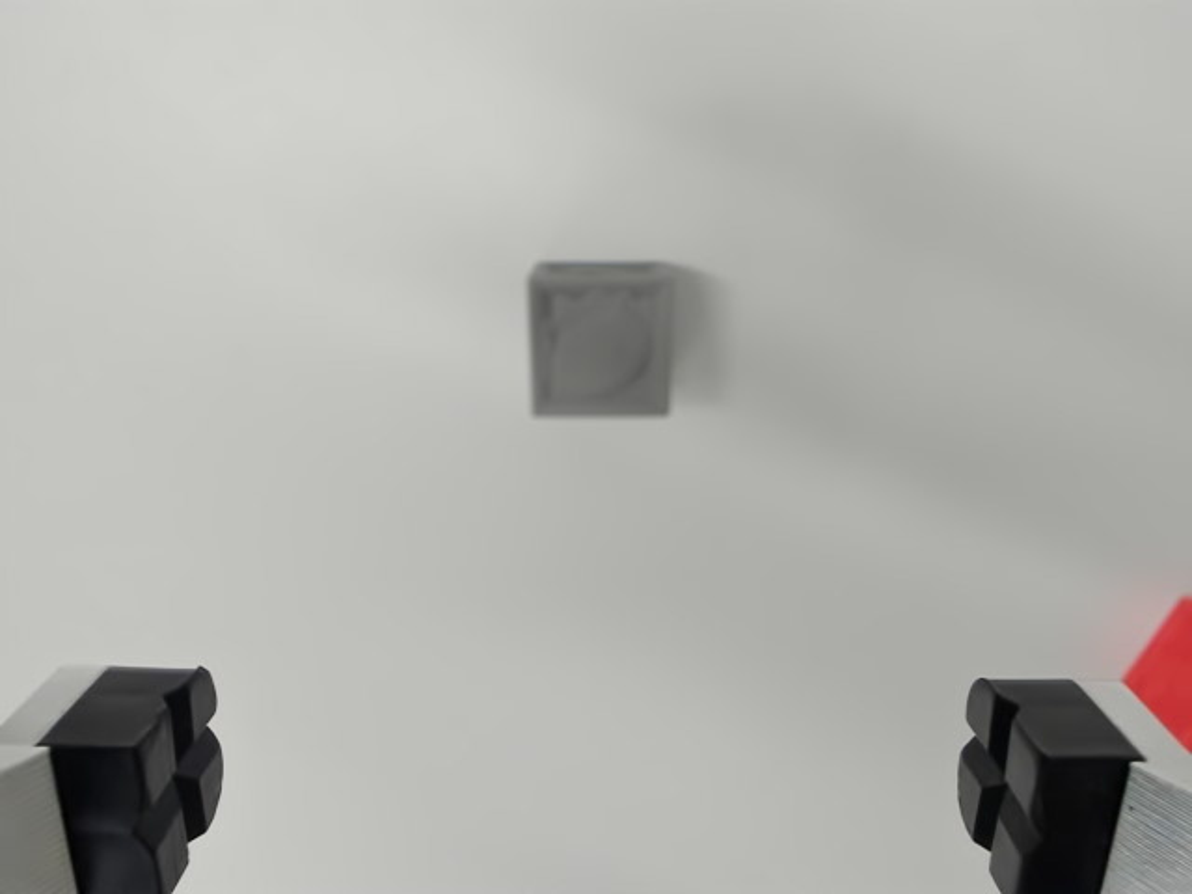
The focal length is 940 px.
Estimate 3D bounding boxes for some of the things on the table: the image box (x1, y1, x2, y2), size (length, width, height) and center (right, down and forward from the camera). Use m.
1. gray cube: [529, 263, 676, 415]; [0.055, 0.052, 0.053]; [0.003, -0.047, 0.383] m

